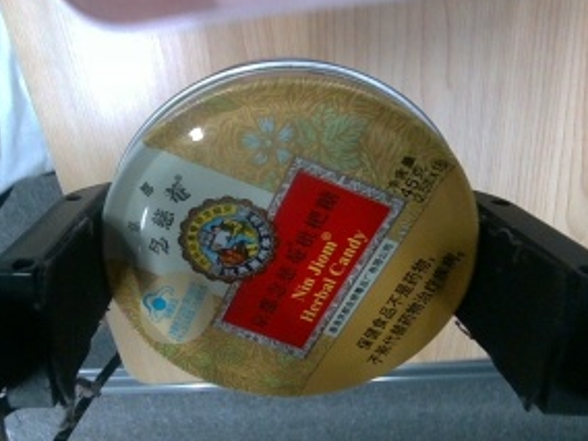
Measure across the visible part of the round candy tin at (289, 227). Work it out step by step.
Real size ≈ 6.8 cm
Edges: (106, 227), (477, 227)
Apparent size = 477 − 106 = 371 px
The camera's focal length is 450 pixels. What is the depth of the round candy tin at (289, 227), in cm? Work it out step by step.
Distance from the camera = focal length × real size / apparent size = 450 × 6.8 / 371 = 8.2 cm
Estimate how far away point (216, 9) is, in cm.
25.4
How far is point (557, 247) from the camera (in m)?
0.072
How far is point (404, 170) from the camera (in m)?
0.076
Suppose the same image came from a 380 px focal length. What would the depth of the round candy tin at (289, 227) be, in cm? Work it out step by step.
Distance from the camera = focal length × real size / apparent size = 380 × 6.8 / 371 = 7.0 cm
